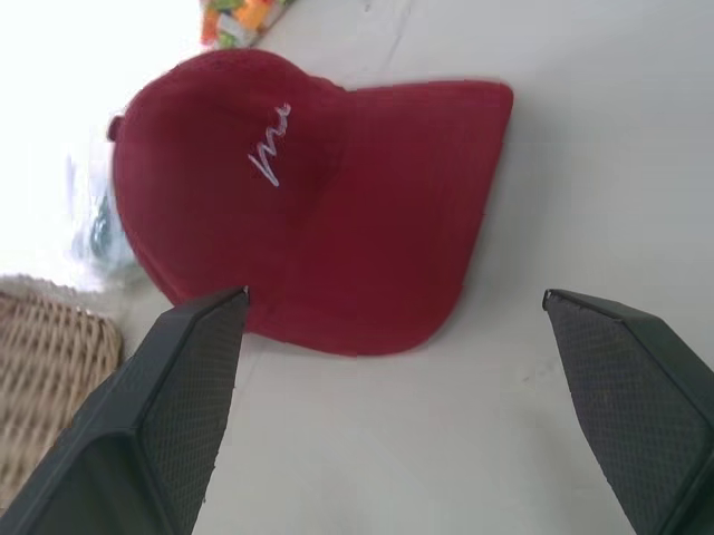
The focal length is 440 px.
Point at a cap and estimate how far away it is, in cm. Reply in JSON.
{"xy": [333, 200], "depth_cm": 21.8}
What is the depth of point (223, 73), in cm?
21.3
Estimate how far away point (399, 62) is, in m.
0.31
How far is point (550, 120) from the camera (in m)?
0.20
